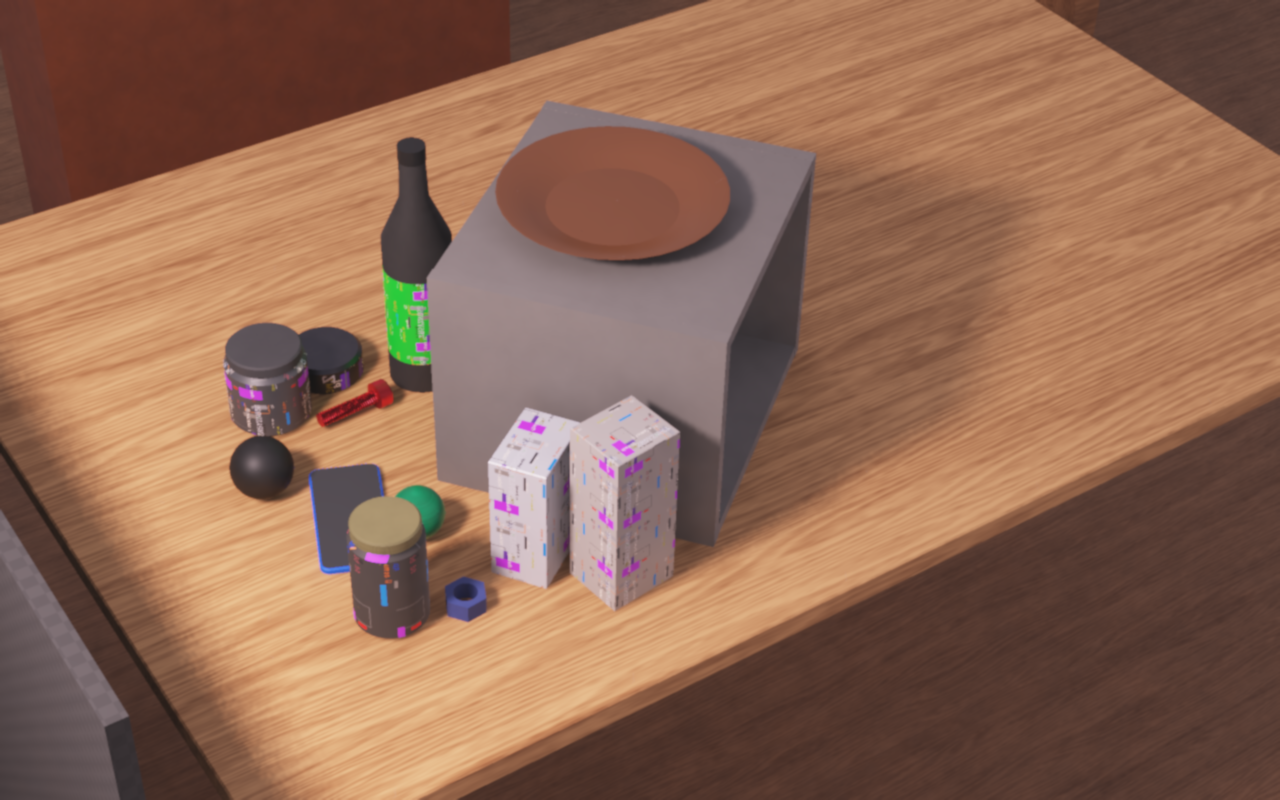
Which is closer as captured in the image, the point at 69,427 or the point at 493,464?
the point at 493,464

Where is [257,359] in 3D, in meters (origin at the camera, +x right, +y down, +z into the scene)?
(-0.403, -0.043, 2.190)

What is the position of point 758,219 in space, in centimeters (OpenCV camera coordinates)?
(12.0, -18.3, 211.1)

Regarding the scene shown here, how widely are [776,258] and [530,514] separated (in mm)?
459

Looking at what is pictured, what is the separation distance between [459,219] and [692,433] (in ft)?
2.10

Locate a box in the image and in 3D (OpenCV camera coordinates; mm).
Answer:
(623,501), at (-16, 96, 1965)

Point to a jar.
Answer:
(388,567)

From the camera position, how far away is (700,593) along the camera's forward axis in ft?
6.81

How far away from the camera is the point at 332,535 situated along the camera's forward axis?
83.28 inches

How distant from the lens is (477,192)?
102.48 inches

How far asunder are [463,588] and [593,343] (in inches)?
10.94

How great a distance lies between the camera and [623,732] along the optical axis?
301.3cm

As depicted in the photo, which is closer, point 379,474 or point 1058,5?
point 379,474

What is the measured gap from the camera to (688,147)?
2.17 metres

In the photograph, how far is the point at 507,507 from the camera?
2024mm

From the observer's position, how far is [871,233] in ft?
8.38

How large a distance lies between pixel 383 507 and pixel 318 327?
16.49 inches

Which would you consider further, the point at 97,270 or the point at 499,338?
the point at 97,270

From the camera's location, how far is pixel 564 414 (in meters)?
2.08
